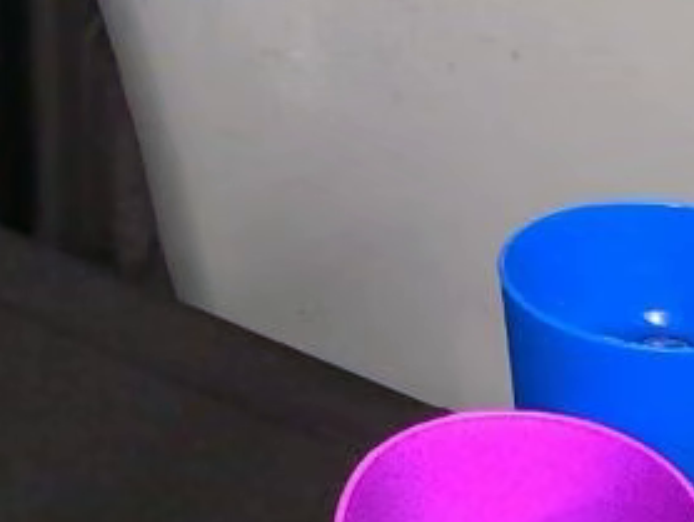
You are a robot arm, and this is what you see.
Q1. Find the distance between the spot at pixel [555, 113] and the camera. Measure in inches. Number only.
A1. 25.5

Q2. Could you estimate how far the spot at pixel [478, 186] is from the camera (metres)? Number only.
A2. 0.726

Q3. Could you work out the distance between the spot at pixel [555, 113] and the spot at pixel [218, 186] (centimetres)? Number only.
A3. 39.8

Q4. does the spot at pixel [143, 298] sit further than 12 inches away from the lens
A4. Yes.

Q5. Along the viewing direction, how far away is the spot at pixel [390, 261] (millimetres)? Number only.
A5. 834

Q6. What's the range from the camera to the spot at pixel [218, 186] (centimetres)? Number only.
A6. 94.7

